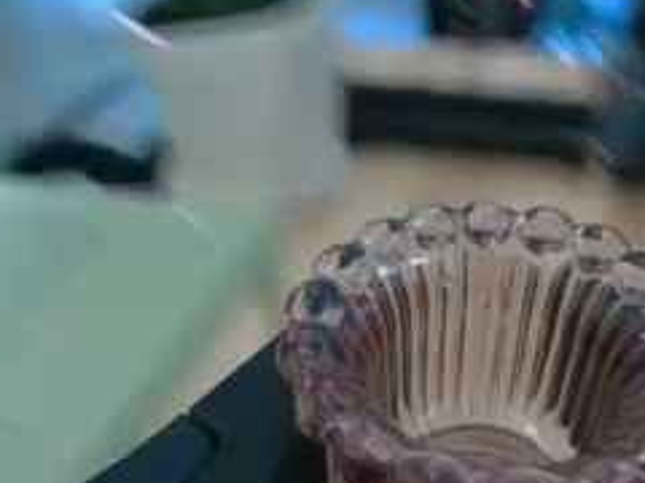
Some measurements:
| sensor-to-spot at (x=388, y=317) distance | 99 millimetres |
| depth offset the spot at (x=270, y=122) relative to the spot at (x=321, y=444) | 477 millimetres |
| d_depth(the spot at (x=468, y=17), the spot at (x=149, y=342)) | 2436 millimetres |
| the spot at (x=412, y=87) camera depth | 725 millimetres |
